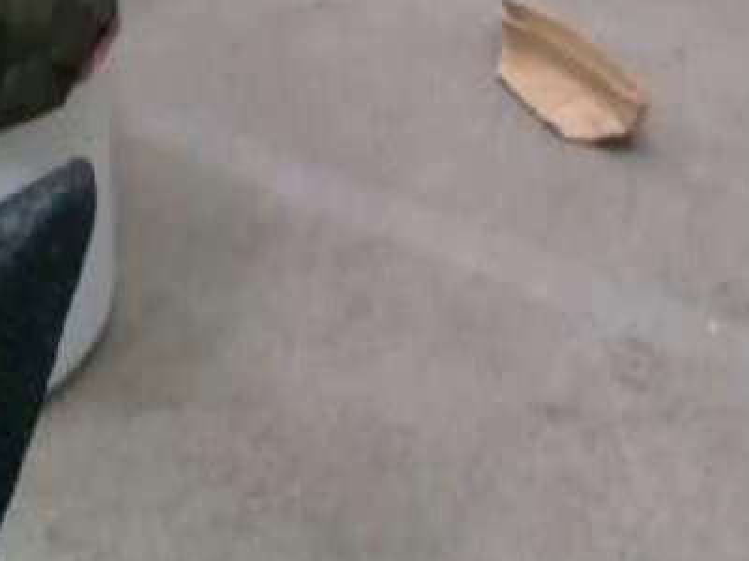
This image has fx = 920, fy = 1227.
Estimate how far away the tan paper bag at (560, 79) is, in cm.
85.1
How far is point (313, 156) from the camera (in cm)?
75.5
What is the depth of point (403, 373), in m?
0.58
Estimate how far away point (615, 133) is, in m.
0.82
